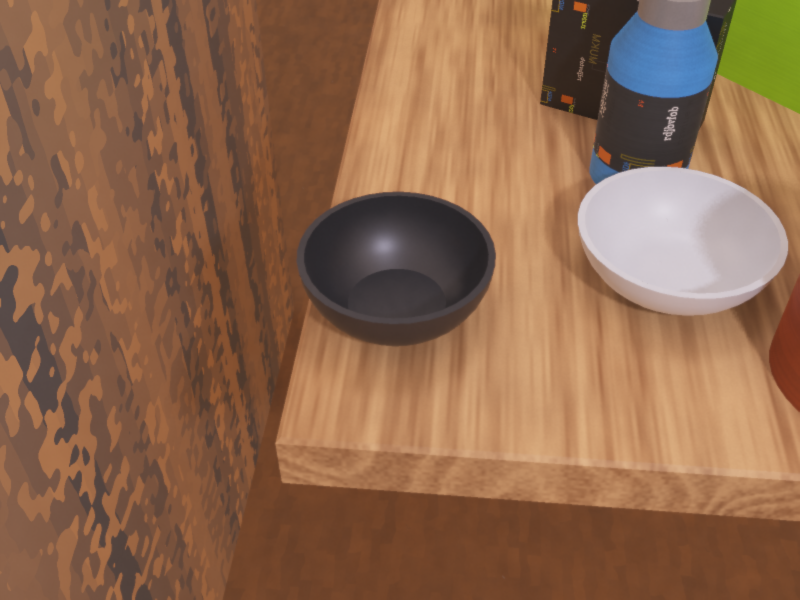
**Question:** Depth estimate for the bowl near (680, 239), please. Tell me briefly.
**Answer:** I'd estimate 42.0 cm.

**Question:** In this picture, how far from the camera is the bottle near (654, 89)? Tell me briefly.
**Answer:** It's about 40.4 cm away.

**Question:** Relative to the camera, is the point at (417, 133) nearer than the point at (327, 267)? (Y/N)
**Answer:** N

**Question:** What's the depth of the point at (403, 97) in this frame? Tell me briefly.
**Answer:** It's 51.8 cm away.

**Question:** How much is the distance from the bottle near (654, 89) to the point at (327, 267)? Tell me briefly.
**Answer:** approx 16.6 cm

